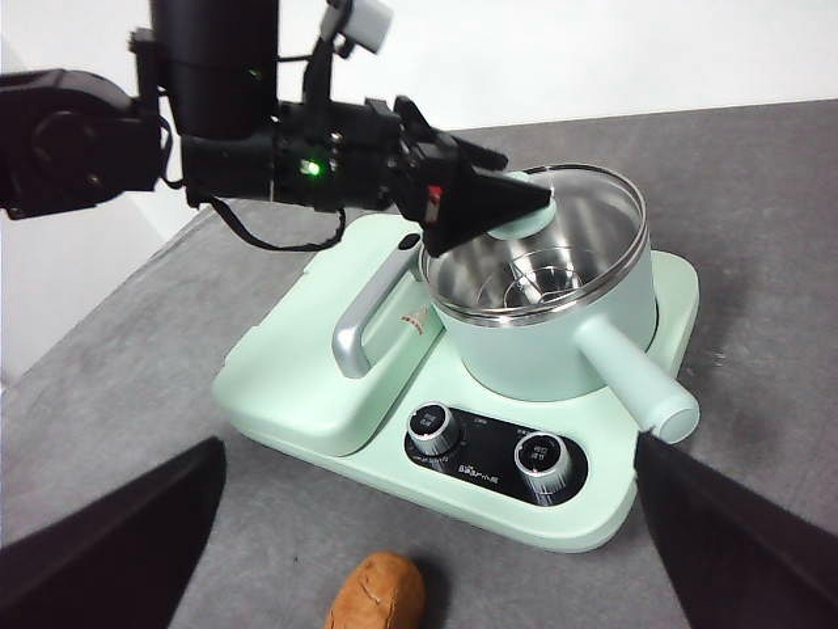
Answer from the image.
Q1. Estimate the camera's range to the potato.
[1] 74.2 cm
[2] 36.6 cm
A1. 2

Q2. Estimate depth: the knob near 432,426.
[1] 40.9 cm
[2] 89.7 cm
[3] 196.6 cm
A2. 1

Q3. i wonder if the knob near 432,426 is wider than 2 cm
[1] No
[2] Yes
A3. 2

